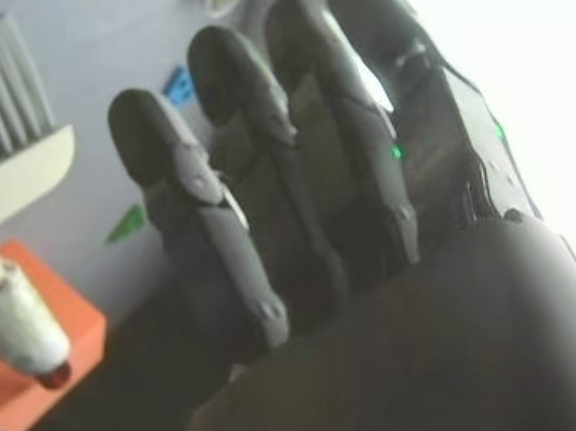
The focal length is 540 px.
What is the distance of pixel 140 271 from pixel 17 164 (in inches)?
18.10

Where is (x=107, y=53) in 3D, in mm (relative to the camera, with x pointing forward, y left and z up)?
(378, 122, 110)

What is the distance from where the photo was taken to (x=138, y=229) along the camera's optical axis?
2.116 ft

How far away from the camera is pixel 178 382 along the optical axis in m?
0.942

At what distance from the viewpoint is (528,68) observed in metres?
0.401

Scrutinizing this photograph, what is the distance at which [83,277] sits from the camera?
61.5 centimetres

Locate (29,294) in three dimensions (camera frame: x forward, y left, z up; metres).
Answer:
(0.332, 0.155, -0.047)

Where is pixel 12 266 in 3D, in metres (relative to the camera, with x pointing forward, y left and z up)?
(0.327, 0.162, -0.030)

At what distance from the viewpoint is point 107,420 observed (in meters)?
0.893

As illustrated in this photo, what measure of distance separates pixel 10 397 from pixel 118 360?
591 mm

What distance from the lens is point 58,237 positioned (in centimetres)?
50.0

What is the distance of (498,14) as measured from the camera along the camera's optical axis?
0.387 m

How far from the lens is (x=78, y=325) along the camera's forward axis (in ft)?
1.370

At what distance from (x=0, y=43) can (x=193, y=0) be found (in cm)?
17.3

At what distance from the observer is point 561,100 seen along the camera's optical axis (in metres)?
0.402

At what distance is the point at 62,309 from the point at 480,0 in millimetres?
379
